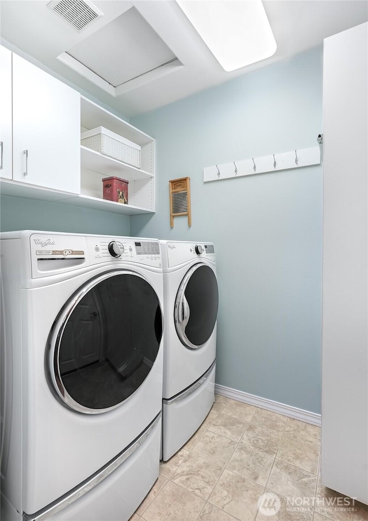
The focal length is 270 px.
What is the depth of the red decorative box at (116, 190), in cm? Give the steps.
Endpoints: (115, 176), (115, 202)
Real span: about 21.3 cm
Span in the image = 202 - 176 = 26 px
Distance = focal length * real span / span in the image = 270 * 21.3 / 26 = 221.2 cm
